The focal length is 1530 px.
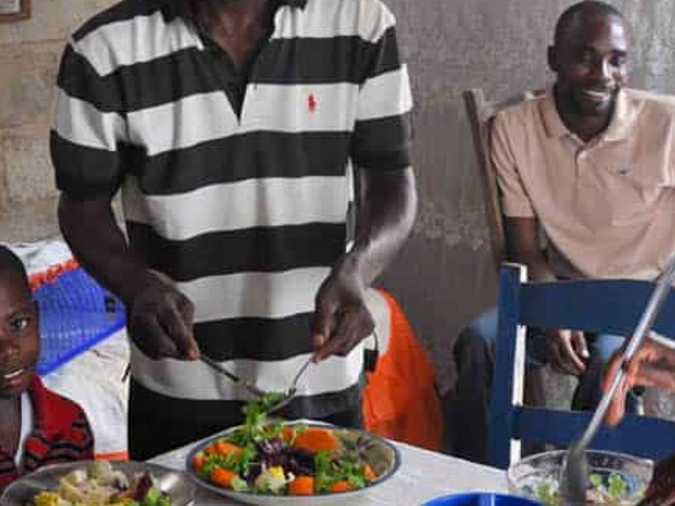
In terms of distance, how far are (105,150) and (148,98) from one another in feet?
0.33

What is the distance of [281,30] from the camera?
90.9 inches

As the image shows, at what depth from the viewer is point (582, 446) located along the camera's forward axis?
1.72 metres

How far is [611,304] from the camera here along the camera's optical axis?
7.37 ft

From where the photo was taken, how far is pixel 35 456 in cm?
214

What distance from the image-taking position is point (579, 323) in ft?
7.47

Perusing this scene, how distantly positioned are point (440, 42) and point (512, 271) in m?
2.36

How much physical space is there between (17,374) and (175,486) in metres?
0.36

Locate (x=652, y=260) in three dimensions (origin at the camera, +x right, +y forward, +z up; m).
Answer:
(0.75, 3.73, -0.02)

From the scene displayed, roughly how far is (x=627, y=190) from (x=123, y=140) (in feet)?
5.69

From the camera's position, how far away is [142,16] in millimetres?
2257

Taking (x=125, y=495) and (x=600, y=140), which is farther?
(x=600, y=140)

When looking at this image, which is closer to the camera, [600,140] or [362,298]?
[362,298]

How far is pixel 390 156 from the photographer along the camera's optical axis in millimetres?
2419

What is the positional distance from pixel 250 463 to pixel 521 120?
2024mm

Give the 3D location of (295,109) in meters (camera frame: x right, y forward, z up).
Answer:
(-0.06, 2.31, 0.21)

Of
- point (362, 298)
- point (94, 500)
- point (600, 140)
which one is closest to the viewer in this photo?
point (94, 500)

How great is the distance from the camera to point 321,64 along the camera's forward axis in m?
2.34

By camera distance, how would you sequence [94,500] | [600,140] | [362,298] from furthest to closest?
1. [600,140]
2. [362,298]
3. [94,500]

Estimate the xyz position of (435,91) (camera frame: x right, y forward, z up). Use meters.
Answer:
(0.29, 4.60, 0.48)

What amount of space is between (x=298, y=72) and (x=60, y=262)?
157 cm

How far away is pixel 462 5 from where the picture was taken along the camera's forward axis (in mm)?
4488
